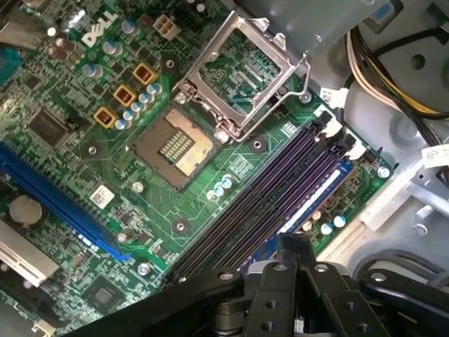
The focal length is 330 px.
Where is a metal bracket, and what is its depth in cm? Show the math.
Position in the image: (237, 124)
Opposite edges: (211, 114), (283, 35)
Size in pixels = √((283 − 211)² + (114 − 35)²) = 107 px
Real size ≈ 6.4 cm
Distance from the camera = focal length × real size ÷ size in pixels = 330 × 6.4 ÷ 107 = 19.7 cm
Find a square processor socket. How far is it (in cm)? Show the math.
Position in the image: (173, 146)
Opposite edges: (151, 125), (199, 169)
Size in pixels = √((199 − 151)² + (169 − 125)²) = 65 px
Real size ≈ 4.1 cm
Distance from the camera = focal length × real size ÷ size in pixels = 330 × 4.1 ÷ 65 = 20.8 cm
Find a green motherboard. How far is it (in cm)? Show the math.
Position in the image: (87, 101)
Opposite edges: (21, 64), (205, 229)
Size in pixels = √((205 − 21)² + (229 − 64)²) = 247 px
Real size ≈ 15.6 cm
Distance from the camera = focal length × real size ÷ size in pixels = 330 × 15.6 ÷ 247 = 20.8 cm
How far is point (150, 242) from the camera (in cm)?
22.2
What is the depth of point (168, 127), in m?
0.211
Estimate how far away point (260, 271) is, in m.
0.116
